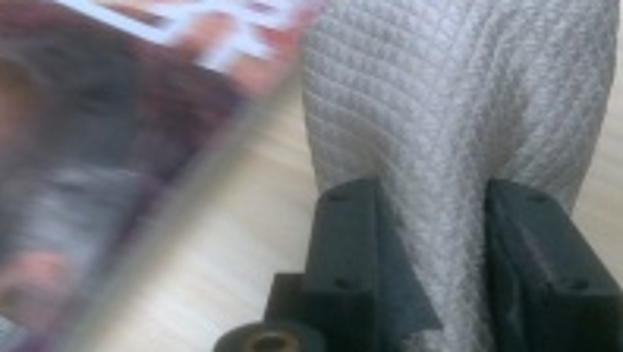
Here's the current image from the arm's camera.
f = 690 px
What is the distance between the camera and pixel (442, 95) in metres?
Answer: 0.084
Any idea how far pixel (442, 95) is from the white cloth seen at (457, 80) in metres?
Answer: 0.003
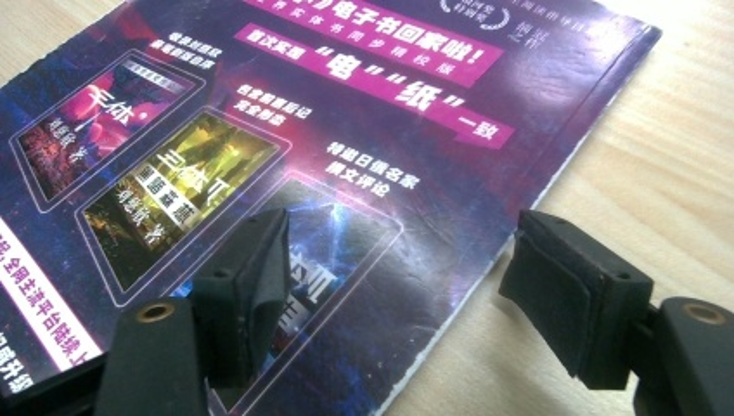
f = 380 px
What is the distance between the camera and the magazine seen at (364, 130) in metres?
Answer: 0.136
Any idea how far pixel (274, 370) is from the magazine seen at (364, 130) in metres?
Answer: 0.083
